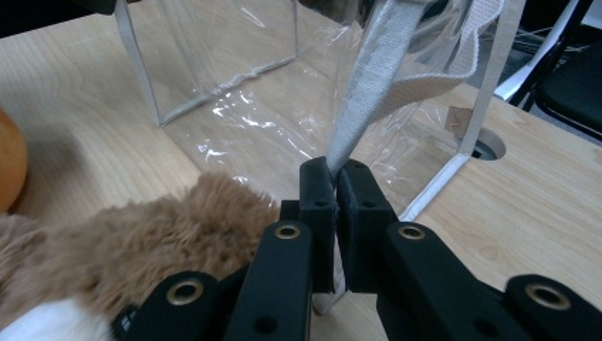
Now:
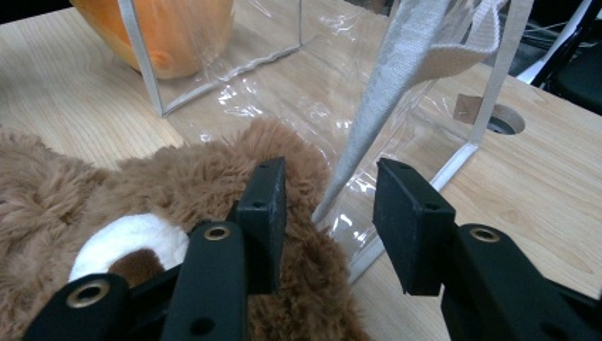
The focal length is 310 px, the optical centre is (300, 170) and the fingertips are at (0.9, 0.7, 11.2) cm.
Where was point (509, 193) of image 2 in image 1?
[489, 227]
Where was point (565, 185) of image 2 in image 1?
[546, 216]
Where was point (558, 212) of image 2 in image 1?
[539, 246]
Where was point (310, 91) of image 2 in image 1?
[304, 101]
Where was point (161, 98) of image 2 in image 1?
[158, 108]
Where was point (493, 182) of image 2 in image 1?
[472, 214]
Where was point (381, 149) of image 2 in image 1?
[374, 159]
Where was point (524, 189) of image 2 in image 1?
[505, 222]
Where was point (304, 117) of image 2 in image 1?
[296, 126]
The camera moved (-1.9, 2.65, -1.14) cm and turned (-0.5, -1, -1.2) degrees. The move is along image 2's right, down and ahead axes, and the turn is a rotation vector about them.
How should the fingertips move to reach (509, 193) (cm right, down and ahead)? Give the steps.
In image 1: (489, 227)
Lens distortion: small
Corrected for the turn = (489, 227) rotated by (0.5, 1, 1.2) degrees = (495, 229)
Parallax in y = 229 - 193 = 36 px
Pixels from centre = 229 - 170 = 59 px
Depth = (focal length * move down - pixels from centre * move ahead) / parallax = (310 * 2.65 - 59 * (-1.14)) / 36 = (821.5 - (-67.26)) / 36 = 888.76 / 36 = 24.7 cm
Right of the camera ≈ 16.8 cm
Down from the camera ≈ 1.9 cm
From the fingertips = (right, down, depth) - fingertips = (16.8, 1.9, 24.7) - (0.9, 0.7, 11.2) = (15.9, 1.2, 13.5) cm
Between the fingers? no
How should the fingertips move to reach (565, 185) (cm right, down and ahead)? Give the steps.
In image 1: (546, 216)
Lens distortion: small
Corrected for the turn = (546, 216) rotated by (0.5, 1, 1.2) degrees = (554, 219)
Parallax in y = 219 - 185 = 34 px
Pixels from centre = 219 - 170 = 49 px
Depth = (focal length * move down - pixels from centre * move ahead) / parallax = (310 * 2.65 - 49 * (-1.14)) / 34 = (821.5 - (-55.86)) / 34 = 877.36 / 34 = 25.8 cm
Right of the camera ≈ 22.4 cm
Down from the camera ≈ 1.3 cm
From the fingertips = (right, down, depth) - fingertips = (22.4, 1.3, 25.8) - (0.9, 0.7, 11.2) = (21.5, 0.6, 14.6) cm
Between the fingers? no
